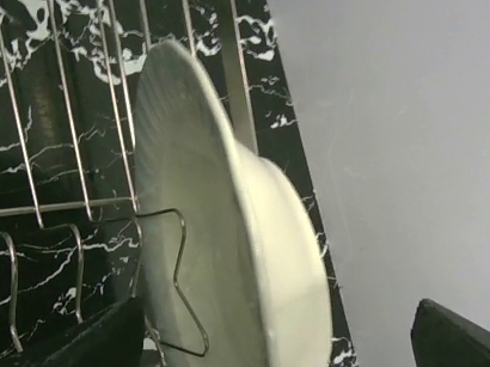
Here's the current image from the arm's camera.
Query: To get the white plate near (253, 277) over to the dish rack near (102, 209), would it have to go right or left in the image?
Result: Left
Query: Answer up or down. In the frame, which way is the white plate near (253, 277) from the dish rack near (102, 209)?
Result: Down
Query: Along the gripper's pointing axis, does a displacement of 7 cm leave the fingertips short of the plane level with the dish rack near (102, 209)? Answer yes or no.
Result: Yes
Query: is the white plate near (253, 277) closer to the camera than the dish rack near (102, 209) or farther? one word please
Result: Closer
